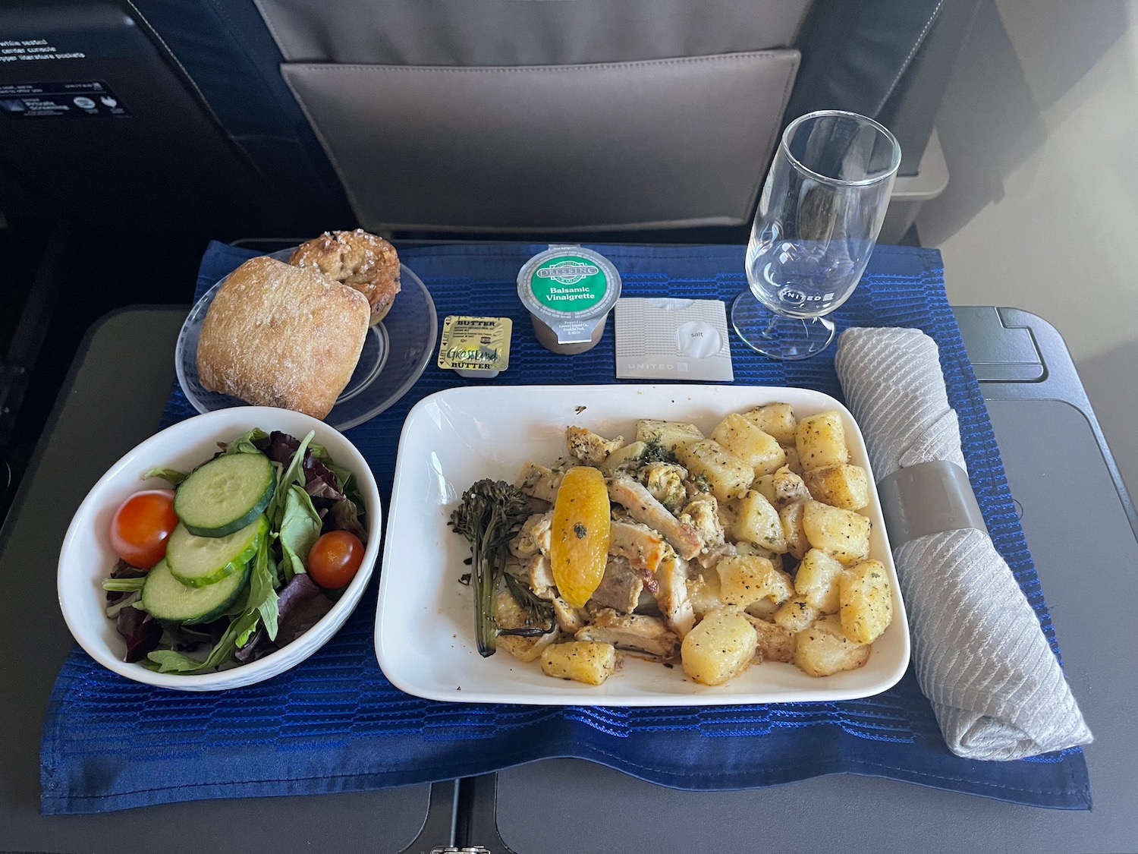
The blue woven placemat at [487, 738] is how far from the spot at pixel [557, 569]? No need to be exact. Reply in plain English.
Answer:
Estimated: 7 cm.
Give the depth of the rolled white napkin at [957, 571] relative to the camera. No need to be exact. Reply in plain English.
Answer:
Close to 34 cm.
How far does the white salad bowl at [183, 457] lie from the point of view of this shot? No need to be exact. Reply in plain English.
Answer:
36 cm or so.
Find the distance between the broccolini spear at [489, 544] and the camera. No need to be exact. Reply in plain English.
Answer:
Estimated at 36 cm.
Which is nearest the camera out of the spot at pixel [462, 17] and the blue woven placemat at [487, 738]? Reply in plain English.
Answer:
The blue woven placemat at [487, 738].
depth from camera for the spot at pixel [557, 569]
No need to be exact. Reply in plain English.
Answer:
About 34 cm from the camera.
